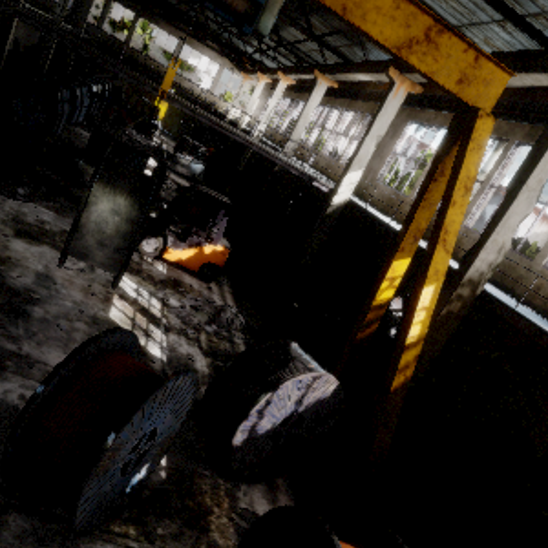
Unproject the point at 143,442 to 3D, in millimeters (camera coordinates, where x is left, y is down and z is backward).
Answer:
(1409, 1838, -6097)

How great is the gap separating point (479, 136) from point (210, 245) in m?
9.45

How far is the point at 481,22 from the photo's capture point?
1676 cm

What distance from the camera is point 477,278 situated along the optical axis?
10.7 m

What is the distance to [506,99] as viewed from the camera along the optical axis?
18.3 metres

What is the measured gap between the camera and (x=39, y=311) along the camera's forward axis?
10.5 metres

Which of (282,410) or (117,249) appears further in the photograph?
(117,249)

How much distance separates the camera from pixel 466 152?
9450mm

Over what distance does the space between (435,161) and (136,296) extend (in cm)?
719

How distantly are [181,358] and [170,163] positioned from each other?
2640cm

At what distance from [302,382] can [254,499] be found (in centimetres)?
192

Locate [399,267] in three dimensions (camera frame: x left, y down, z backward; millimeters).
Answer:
(-2332, -47, -11034)

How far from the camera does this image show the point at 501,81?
974 centimetres

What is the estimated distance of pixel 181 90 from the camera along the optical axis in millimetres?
55678

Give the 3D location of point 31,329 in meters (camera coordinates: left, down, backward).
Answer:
(4.03, 0.98, -9.77)

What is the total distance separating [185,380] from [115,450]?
3.67ft

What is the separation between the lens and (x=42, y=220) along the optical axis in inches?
610

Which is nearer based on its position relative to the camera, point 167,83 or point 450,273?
point 167,83

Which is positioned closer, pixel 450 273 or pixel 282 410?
pixel 282 410

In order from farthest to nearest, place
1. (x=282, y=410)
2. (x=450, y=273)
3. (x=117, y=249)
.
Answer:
(x=450, y=273) → (x=117, y=249) → (x=282, y=410)

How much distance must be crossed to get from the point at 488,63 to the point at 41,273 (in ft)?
29.7

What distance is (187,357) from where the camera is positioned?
11.9 m

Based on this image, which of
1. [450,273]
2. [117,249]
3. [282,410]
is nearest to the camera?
[282,410]
